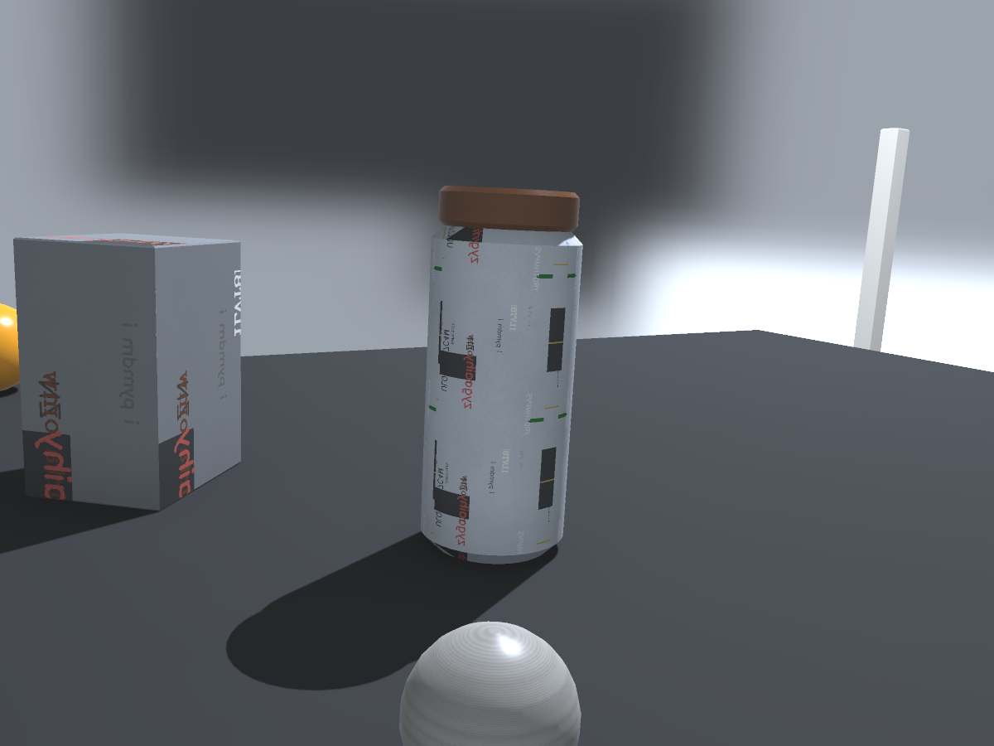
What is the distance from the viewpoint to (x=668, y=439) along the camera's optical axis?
565 mm

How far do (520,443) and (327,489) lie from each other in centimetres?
13.4

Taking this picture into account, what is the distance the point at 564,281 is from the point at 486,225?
36mm

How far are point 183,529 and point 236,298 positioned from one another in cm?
12.7

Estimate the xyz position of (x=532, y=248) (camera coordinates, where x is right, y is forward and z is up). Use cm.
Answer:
(1.3, 32.8, 4.6)

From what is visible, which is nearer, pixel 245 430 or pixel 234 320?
pixel 234 320

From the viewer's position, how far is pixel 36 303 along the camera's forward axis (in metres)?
0.386

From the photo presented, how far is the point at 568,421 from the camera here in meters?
0.360

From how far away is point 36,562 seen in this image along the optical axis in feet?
1.099

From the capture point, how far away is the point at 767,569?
0.364 m

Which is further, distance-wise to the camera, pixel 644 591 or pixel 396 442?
pixel 396 442

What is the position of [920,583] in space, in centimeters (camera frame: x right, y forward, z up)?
(17.0, 35.8, -8.4)

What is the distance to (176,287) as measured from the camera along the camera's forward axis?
39.2 centimetres

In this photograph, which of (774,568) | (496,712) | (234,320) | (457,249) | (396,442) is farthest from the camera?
(396,442)

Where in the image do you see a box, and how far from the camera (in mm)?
[127, 365], 384 mm

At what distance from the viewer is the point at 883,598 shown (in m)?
0.343

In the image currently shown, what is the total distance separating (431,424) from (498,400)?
3.3 centimetres

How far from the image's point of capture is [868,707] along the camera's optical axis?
0.265m
